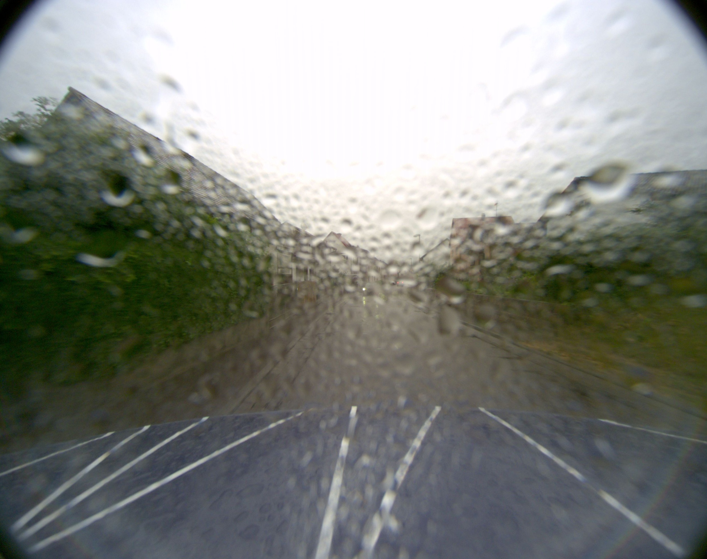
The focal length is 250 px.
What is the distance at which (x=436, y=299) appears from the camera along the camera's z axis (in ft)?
57.0

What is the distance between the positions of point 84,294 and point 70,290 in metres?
0.12

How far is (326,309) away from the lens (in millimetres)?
14757

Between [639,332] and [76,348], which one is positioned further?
[639,332]

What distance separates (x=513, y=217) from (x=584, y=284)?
145 ft

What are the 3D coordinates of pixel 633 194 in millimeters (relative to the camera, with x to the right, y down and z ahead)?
(13864, -4350, 12360)

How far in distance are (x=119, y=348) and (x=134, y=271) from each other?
939 mm

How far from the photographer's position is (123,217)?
3.30m

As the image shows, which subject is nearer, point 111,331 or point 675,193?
point 111,331

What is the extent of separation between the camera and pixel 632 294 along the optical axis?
6455 millimetres

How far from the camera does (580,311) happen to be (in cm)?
625

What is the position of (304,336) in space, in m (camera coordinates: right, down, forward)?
(-1.58, 1.68, 7.78)

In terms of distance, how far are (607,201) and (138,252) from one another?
20.9 metres

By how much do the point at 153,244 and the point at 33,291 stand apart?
1.75 meters

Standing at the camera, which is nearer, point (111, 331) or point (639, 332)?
point (111, 331)

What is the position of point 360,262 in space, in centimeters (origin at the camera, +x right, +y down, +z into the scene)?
(112, -426, 5255)

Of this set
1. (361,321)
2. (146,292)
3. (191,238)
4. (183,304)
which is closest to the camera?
(146,292)

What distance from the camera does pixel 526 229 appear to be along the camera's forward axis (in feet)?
96.5

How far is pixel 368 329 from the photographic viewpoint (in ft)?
28.6

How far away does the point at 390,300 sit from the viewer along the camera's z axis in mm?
20984

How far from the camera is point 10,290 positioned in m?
2.46

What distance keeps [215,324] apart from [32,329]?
2497 mm

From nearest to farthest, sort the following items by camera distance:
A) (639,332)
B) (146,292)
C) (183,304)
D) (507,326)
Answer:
(146,292)
(183,304)
(639,332)
(507,326)
